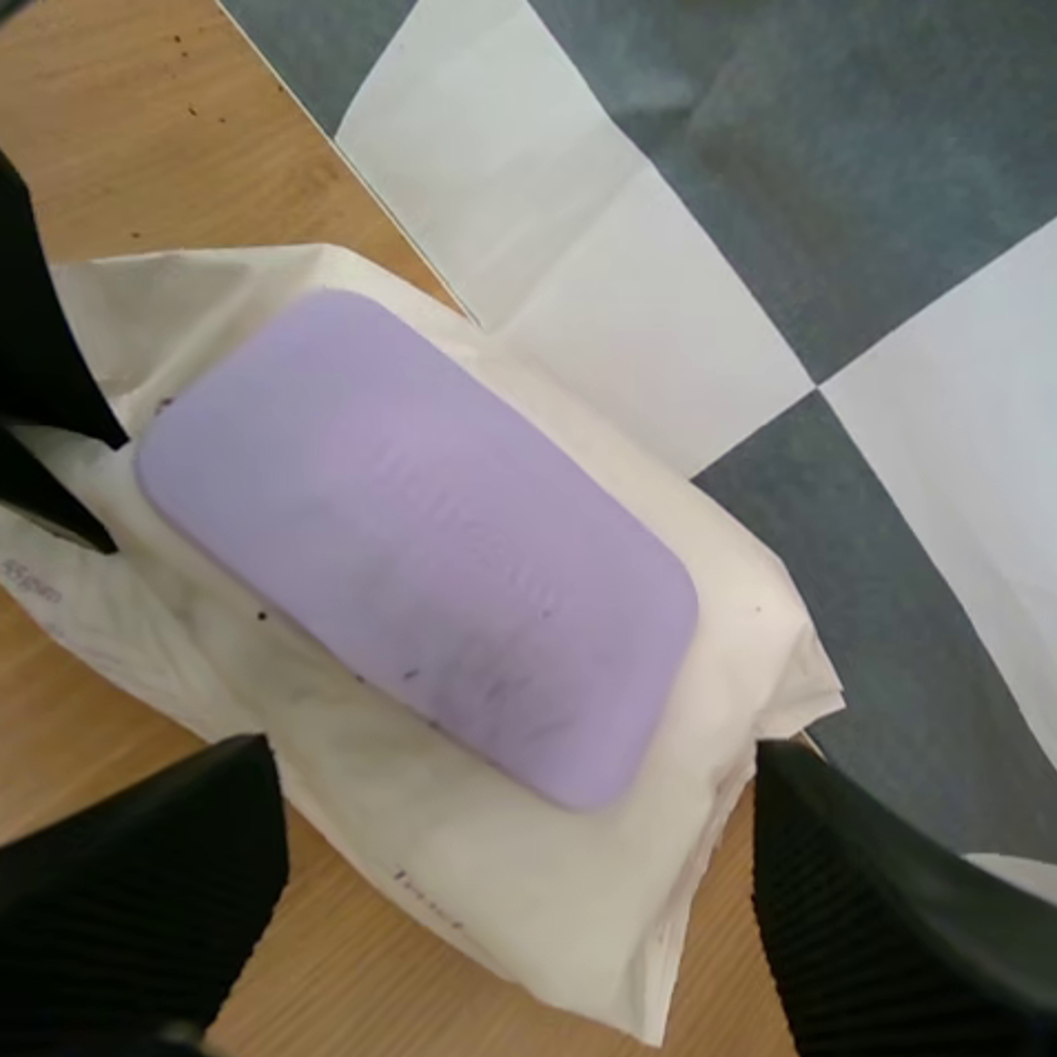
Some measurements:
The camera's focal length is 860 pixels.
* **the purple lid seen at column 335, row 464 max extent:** 11.3 cm
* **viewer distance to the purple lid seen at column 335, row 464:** 16.2 cm
